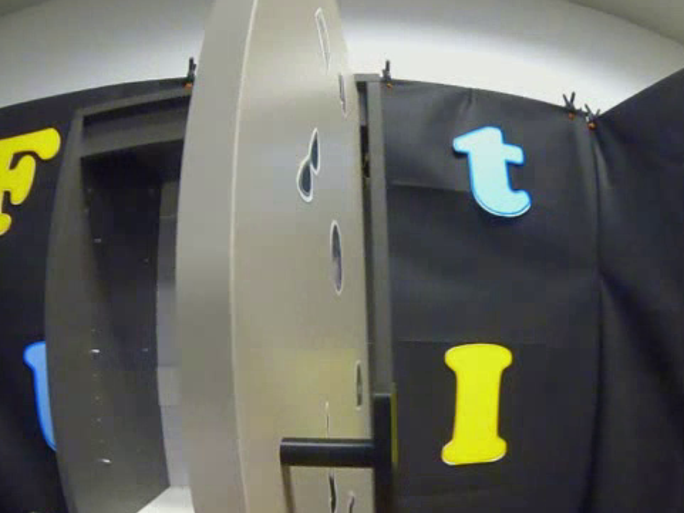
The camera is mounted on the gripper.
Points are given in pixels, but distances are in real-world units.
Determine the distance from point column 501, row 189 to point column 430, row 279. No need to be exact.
I get 18 cm.
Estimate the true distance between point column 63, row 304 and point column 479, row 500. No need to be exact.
roughly 60 cm
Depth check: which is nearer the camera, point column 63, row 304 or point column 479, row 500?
It looks like point column 63, row 304 is nearer.
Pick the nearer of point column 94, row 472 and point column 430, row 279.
It's point column 94, row 472.
